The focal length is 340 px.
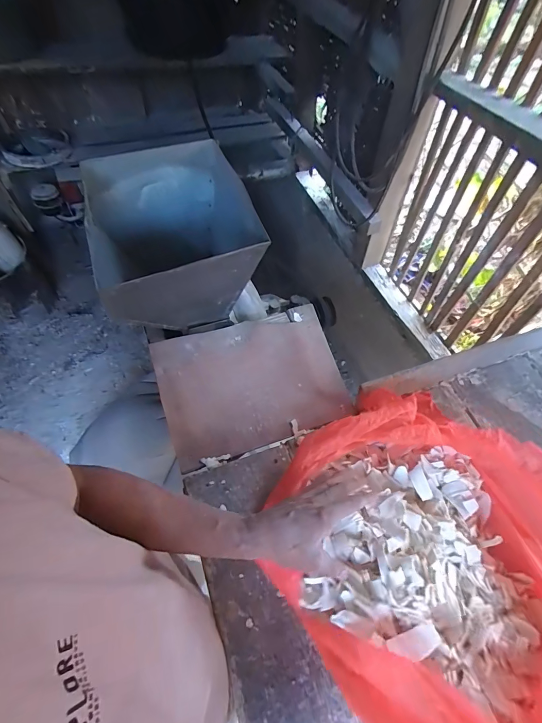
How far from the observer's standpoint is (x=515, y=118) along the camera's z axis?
0.644 metres

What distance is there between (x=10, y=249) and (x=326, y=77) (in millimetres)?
1377

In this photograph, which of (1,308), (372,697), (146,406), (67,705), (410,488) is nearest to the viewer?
(67,705)

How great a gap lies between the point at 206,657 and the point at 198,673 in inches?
1.21

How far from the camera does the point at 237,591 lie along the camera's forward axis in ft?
1.490

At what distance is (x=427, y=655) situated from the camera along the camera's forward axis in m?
0.386

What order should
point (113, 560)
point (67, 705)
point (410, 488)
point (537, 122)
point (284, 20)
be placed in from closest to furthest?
point (67, 705)
point (113, 560)
point (410, 488)
point (537, 122)
point (284, 20)

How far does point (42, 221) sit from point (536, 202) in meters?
1.941

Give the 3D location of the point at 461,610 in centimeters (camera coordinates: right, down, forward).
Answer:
(23.1, 30.2, 41.9)

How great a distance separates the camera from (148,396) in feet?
3.218

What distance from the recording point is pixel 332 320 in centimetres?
86.6

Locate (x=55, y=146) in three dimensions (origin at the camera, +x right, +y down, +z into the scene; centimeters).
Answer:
(-89.3, -89.3, 143.1)

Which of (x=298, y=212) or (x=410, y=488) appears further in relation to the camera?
(x=298, y=212)

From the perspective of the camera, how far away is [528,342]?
0.714m

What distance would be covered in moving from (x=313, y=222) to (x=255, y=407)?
1366mm

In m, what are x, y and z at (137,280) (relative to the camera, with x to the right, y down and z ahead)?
(-0.156, -0.094, 0.402)

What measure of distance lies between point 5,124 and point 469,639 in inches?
90.74

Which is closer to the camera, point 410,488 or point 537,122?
point 410,488

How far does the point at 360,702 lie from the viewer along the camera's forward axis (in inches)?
14.34

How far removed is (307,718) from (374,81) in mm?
1322

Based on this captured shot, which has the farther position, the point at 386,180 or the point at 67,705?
the point at 386,180

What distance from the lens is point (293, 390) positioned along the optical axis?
607 millimetres

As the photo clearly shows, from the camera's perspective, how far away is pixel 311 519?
389 millimetres
